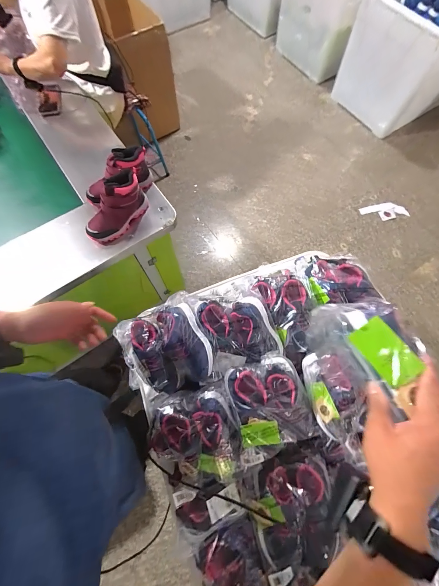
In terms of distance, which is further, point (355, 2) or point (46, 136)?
point (355, 2)

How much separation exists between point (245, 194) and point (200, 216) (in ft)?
1.14

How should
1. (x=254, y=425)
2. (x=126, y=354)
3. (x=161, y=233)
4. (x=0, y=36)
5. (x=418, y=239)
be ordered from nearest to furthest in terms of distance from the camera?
1. (x=254, y=425)
2. (x=126, y=354)
3. (x=161, y=233)
4. (x=0, y=36)
5. (x=418, y=239)

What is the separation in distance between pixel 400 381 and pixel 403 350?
37 mm

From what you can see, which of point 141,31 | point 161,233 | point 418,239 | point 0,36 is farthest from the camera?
point 418,239

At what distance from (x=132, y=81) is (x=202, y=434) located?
1.66 meters

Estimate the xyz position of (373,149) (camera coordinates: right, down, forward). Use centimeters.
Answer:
(116.4, -108.0, 191.7)

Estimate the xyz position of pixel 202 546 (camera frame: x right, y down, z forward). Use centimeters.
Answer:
(-3.7, 55.1, 55.4)

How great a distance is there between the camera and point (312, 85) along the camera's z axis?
2.14 m

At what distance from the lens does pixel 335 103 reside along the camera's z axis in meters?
2.11

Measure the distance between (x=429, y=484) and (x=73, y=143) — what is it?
146.5cm

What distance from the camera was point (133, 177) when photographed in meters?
0.76

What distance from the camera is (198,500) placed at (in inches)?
22.21

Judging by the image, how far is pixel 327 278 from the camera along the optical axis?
2.217 feet

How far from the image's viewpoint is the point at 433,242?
64.83 inches

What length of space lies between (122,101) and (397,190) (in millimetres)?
1803

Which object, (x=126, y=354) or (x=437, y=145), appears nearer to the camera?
(x=126, y=354)

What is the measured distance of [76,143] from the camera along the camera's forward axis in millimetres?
1109

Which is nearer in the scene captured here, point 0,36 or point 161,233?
point 161,233

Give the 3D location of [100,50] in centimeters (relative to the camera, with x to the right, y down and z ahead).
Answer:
(-46.2, -94.0, 98.7)

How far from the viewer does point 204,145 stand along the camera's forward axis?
183.5cm

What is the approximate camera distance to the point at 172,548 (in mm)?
1161

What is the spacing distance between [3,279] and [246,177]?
1.51m
